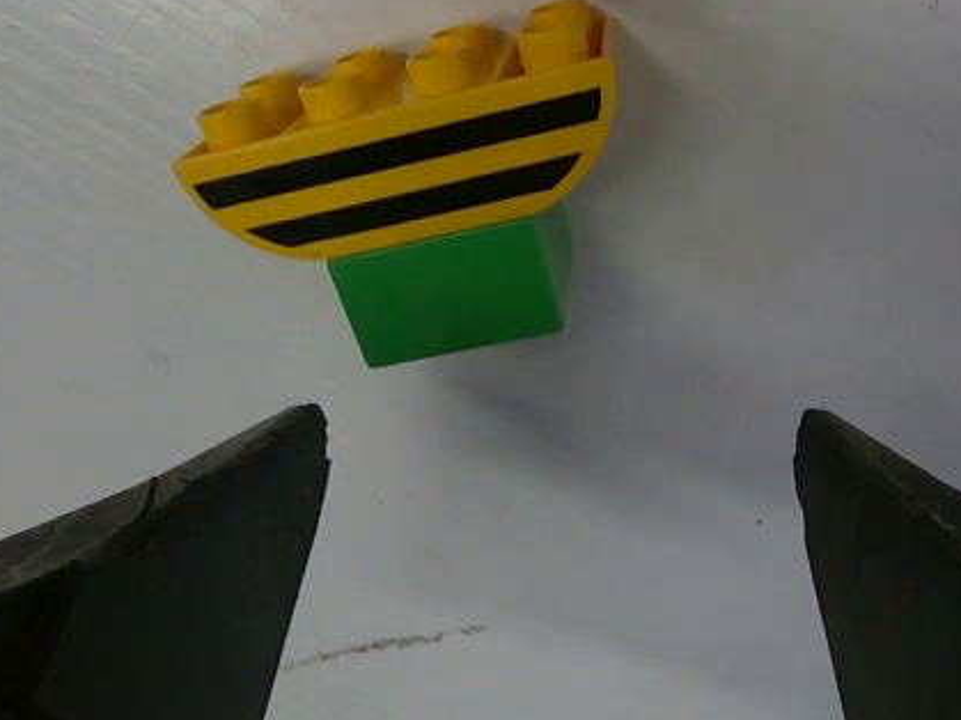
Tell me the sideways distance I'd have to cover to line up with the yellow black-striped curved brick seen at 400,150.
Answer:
Left: 21mm
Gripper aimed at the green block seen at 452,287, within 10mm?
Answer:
No
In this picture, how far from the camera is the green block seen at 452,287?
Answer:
Roughly 136mm
